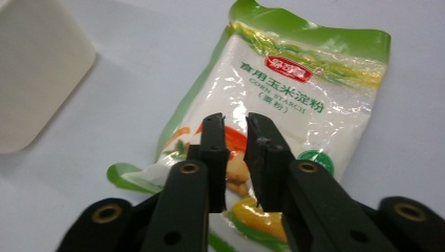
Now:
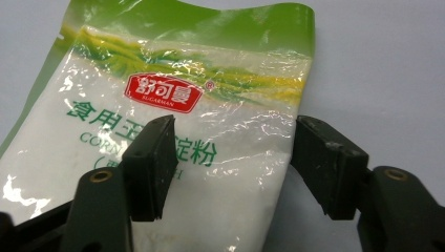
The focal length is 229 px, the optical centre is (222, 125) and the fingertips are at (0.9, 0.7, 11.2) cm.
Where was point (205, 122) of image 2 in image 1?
[316, 90]
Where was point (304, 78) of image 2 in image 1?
[381, 76]
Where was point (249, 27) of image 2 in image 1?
[347, 40]
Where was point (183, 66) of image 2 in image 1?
[301, 56]
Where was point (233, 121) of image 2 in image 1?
[334, 93]
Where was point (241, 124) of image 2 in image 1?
[339, 96]
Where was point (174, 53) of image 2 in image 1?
[296, 47]
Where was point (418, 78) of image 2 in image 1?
out of view
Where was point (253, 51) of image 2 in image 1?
[349, 55]
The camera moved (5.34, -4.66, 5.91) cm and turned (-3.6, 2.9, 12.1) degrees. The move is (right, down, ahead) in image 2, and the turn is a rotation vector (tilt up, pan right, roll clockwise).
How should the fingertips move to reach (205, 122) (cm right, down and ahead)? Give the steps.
Match in image 1: (316, 90)
Lens distortion: small
With the camera's turn undone = (316, 90) rotated by (3.6, -2.9, -12.1) degrees = (293, 58)
Disparity in x = 293 - 205 = 88 px
Pixels from centre = 293 - 222 = 71 px
Depth = (focal length * move right - pixels from centre * move ahead) / disparity = (229 * 5.34 - 71 * 5.91) / 88 = (1222.86 - 419.61) / 88 = 803.25 / 88 = 9.1 cm
Right of the camera = (x - centre x) * depth / focal length = (205 - 222) * 9.1 / 229 = -0.7 cm
Down from the camera = (y - centre y) * depth / focal length = (122 - 125) * 9.1 / 229 = -0.1 cm
From the fingertips = (right, down, depth) - fingertips = (-0.7, -0.1, 9.1) - (0.9, 0.7, 11.2) = (-1.6, -0.8, -2.1) cm
If I closed now, would that point be between the fingertips? maybe
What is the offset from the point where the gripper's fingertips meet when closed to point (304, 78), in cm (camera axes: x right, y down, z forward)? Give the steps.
Match in image 1: (381, 76)
Lens distortion: small
With the camera's turn undone = (381, 76) rotated by (3.6, -2.9, -12.1) degrees = (352, 32)
Disparity in x = 352 - 304 = 48 px
Pixels from centre = 352 - 222 = 130 px
Depth = (focal length * move right - pixels from centre * move ahead) / disparity = (229 * 5.34 - 130 * 5.91) / 48 = (1222.86 - 768.3) / 48 = 454.56 / 48 = 9.5 cm
Right of the camera = (x - centre x) * depth / focal length = (304 - 222) * 9.5 / 229 = 3.4 cm
Down from the camera = (y - centre y) * depth / focal length = (78 - 125) * 9.5 / 229 = -1.9 cm
From the fingertips = (right, down, depth) - fingertips = (3.4, -1.9, 9.5) - (0.9, 0.7, 11.2) = (2.5, -2.6, -1.7) cm
If I closed now, would that point be between the fingertips? no
